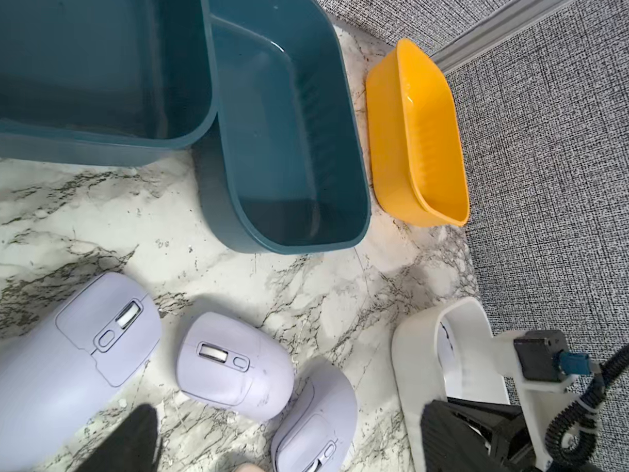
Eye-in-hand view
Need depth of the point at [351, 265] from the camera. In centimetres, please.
40cm
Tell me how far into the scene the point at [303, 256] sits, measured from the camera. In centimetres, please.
35cm
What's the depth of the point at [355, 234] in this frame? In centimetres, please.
32cm
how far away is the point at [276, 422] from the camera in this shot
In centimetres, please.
29cm
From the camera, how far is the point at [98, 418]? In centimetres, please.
20cm
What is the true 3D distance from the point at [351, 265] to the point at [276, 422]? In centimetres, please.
17cm
